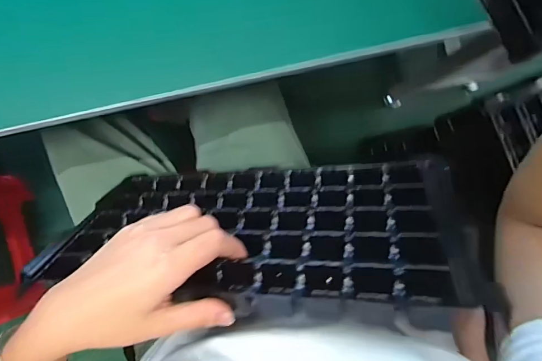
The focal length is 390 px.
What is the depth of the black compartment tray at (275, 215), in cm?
36.8
